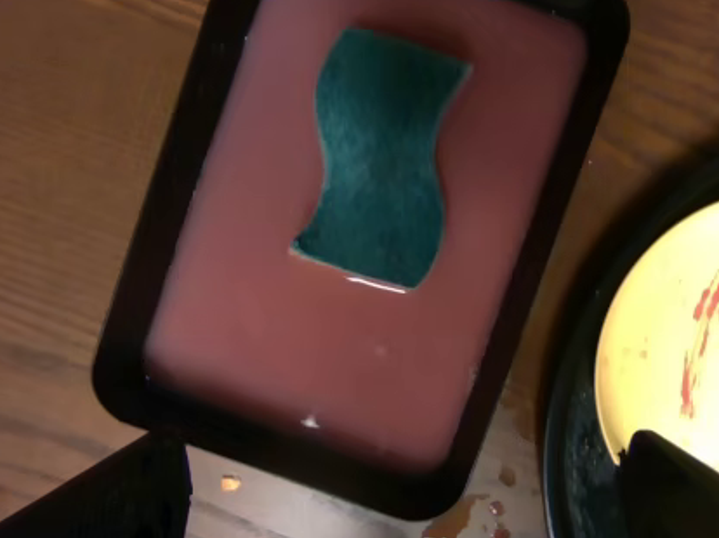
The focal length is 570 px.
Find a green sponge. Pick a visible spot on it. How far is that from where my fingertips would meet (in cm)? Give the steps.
Where the fingertips would meet: pixel (400, 458), depth: about 9.5 cm
Green sponge: pixel (388, 85), depth: about 26.8 cm
Forward = object depth - fingertip depth = 26.8 - 9.5 = 17.3 cm
Right of the fingertips: about -0.8 cm
Down from the fingertips: about -11.6 cm
Distance = sqrt(forward^2 + right^2 + down^2) = sqrt(17.3^2 + (-0.8)^2 + (-11.6)^2) = 20.8 cm
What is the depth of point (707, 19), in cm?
29.5
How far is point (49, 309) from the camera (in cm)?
30.7
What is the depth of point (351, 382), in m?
0.303
